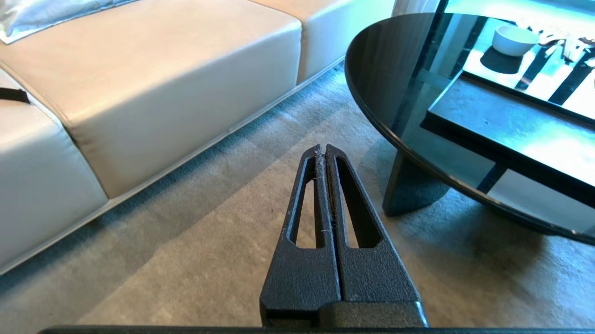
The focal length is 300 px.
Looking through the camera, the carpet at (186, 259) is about 33.7 in away.
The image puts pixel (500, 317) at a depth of 31.7 in.
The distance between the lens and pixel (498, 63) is 33.2 in.
